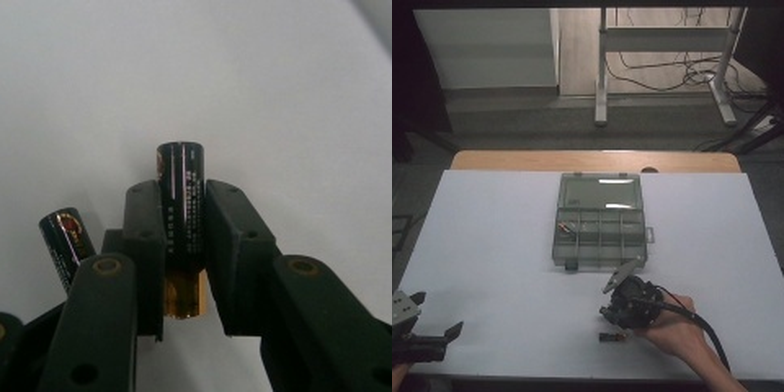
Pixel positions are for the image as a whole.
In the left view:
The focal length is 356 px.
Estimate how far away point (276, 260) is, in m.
0.072
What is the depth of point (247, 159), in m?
0.130
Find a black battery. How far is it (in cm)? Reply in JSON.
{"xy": [180, 203], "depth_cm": 9.7}
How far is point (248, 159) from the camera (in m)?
0.130
